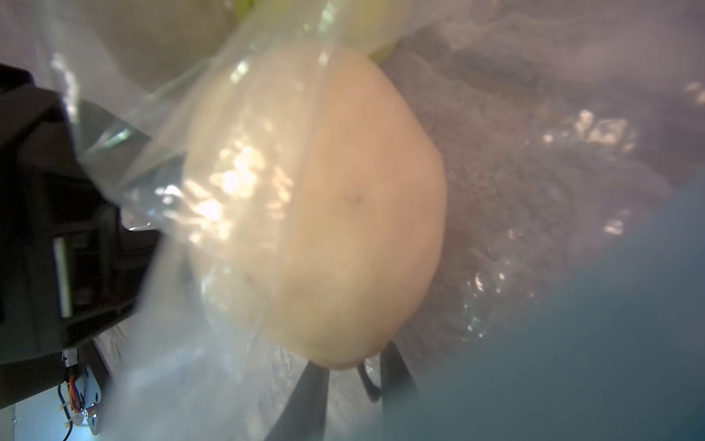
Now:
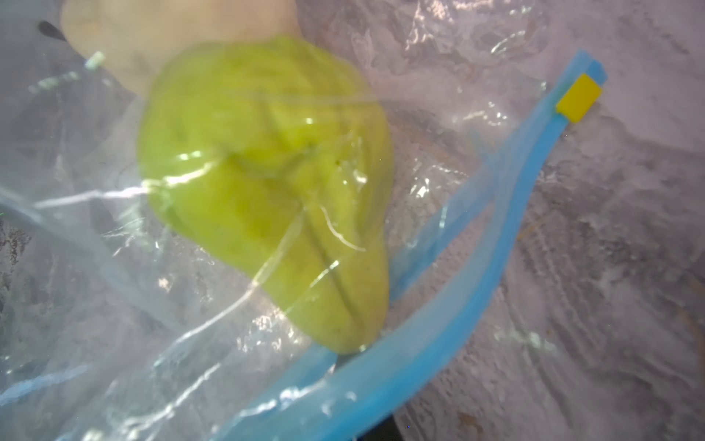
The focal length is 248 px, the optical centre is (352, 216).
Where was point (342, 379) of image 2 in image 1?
moved
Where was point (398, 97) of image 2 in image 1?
[489, 53]
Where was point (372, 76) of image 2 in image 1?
[448, 35]
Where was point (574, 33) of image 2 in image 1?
out of view
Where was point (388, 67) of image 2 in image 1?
[470, 15]
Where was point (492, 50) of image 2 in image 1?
out of view
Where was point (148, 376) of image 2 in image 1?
[266, 372]
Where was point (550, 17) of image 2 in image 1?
out of view
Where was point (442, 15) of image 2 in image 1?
out of view
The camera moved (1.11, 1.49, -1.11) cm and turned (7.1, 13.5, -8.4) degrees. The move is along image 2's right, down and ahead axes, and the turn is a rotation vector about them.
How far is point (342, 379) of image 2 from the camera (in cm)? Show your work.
Match in image 1: it moved, so can't triangulate
Depth ≈ 7.4 cm
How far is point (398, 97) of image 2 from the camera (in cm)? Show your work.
Match in image 1: (489, 53)
Lens distortion: small, but non-square pixels can throw off triangulation
Depth ≈ 11.2 cm
